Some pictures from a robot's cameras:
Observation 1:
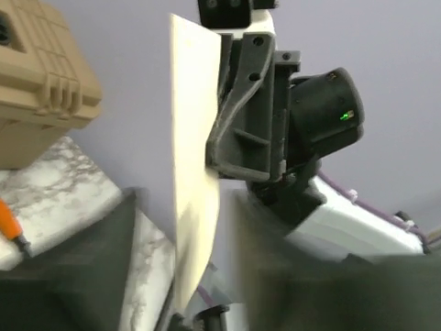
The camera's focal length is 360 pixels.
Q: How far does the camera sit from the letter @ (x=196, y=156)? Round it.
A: 0.16 m.
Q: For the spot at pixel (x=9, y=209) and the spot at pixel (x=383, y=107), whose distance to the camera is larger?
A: The spot at pixel (x=383, y=107).
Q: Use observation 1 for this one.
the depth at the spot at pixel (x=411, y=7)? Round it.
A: 0.62 m.
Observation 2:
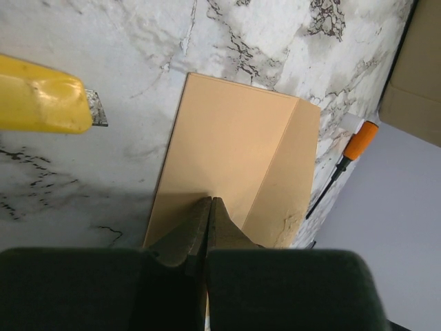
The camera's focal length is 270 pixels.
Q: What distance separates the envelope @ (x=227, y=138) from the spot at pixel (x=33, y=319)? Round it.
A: 0.11 m.
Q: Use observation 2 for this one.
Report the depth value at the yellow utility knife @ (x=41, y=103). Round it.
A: 0.06 m.
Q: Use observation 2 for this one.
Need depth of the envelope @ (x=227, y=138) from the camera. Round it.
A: 0.14 m.
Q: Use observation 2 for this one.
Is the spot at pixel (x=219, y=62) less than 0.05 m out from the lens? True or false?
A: False.
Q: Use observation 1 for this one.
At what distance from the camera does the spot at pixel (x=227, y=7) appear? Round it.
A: 0.27 m.
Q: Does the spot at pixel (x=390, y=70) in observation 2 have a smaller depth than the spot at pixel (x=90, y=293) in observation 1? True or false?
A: False.
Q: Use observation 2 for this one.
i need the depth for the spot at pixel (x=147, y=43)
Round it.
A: 0.08 m.
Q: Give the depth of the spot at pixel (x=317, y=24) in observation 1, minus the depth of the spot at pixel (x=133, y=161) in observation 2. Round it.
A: 0.55 m.
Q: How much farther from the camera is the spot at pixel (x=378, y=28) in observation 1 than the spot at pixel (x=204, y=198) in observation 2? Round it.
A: 0.50 m.
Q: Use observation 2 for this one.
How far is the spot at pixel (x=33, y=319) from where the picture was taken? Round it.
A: 0.03 m.
